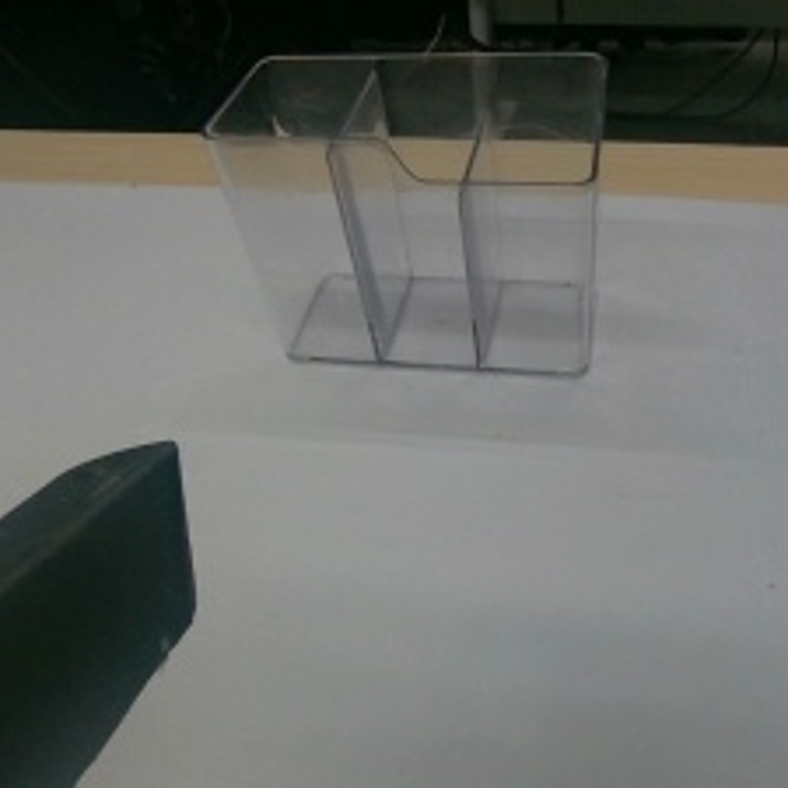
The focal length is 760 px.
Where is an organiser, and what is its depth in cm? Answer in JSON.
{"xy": [467, 274], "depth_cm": 26.2}
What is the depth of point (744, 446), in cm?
27.2
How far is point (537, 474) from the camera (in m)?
0.271
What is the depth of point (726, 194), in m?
0.418
